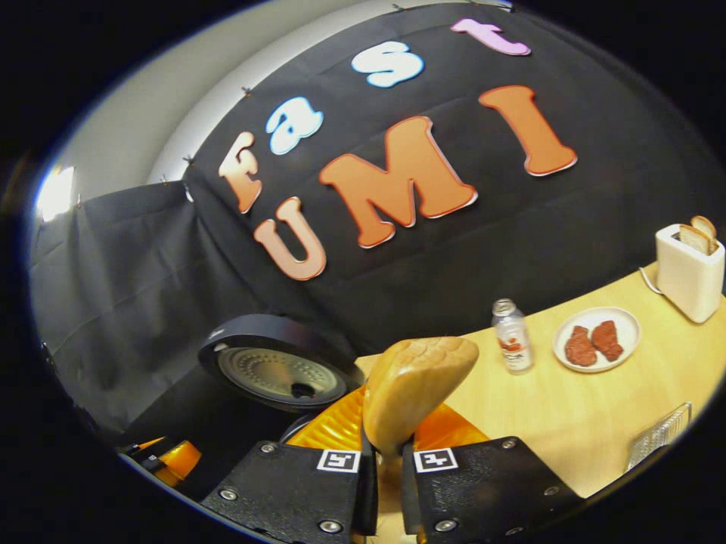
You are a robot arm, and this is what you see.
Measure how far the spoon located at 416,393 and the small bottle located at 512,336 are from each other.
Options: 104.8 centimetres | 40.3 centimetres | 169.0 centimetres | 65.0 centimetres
40.3 centimetres
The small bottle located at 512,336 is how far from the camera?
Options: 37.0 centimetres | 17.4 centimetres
37.0 centimetres
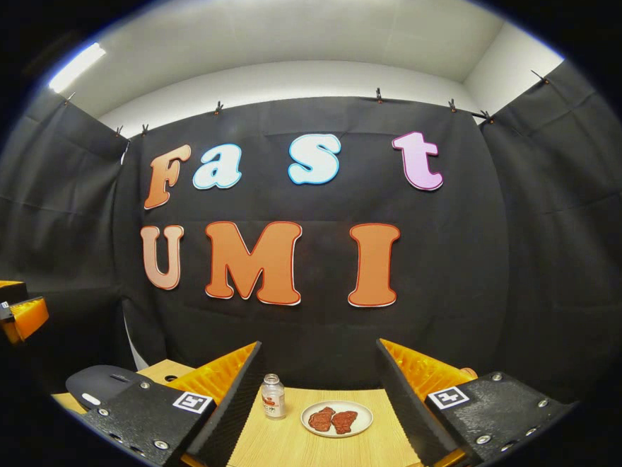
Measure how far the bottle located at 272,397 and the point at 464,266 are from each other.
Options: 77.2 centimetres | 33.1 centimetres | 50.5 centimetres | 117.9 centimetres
77.2 centimetres
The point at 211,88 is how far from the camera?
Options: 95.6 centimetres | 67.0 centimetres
95.6 centimetres
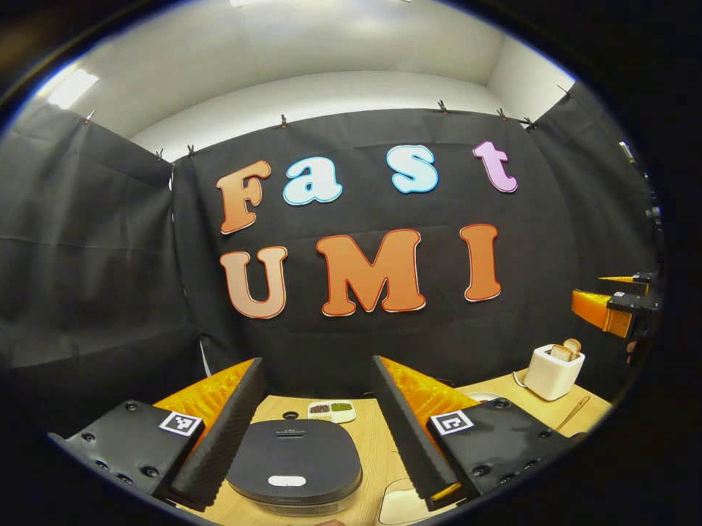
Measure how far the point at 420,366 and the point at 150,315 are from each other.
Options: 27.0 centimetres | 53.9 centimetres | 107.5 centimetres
107.5 centimetres
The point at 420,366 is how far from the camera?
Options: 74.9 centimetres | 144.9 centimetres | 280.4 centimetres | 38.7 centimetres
74.9 centimetres
